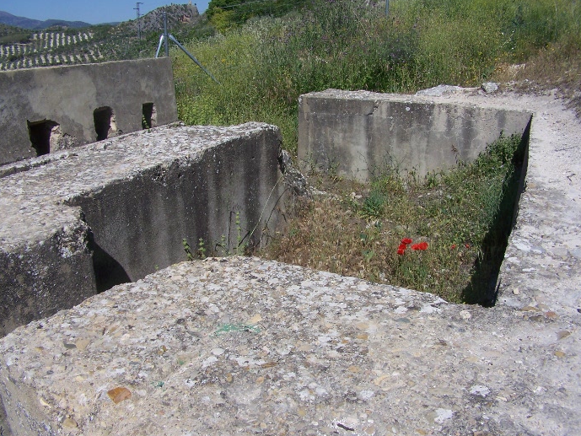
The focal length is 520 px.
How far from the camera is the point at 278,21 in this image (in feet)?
33.9

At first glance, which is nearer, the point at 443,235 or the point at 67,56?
the point at 443,235

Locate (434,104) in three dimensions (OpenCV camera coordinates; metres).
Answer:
(1.64, -1.30, 5.99)

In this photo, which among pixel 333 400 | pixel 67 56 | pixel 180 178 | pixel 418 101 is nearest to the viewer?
pixel 333 400

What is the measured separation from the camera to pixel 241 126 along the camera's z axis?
471cm

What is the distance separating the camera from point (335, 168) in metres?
6.75

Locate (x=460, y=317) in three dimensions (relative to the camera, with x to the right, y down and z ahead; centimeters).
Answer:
(65, 38, 200)

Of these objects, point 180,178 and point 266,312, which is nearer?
point 266,312

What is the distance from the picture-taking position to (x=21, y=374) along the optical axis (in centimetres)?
178

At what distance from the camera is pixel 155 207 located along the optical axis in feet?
11.4

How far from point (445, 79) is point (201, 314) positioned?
6.80m

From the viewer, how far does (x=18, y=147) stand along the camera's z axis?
494 cm

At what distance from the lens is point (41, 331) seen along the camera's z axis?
6.47 feet

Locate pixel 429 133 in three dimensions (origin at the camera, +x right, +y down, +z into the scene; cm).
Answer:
(162, -98, 611)

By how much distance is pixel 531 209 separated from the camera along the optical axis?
3125mm

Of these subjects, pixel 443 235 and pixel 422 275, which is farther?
pixel 443 235

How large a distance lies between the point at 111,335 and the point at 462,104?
5.03 meters

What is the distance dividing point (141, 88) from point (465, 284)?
4.60 meters

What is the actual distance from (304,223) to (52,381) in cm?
356

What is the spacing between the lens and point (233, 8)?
781 inches

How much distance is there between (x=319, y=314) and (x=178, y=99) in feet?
23.1

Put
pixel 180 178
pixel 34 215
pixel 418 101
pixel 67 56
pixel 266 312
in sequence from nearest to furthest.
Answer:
pixel 266 312 < pixel 34 215 < pixel 180 178 < pixel 418 101 < pixel 67 56

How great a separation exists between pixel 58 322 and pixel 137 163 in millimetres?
1597
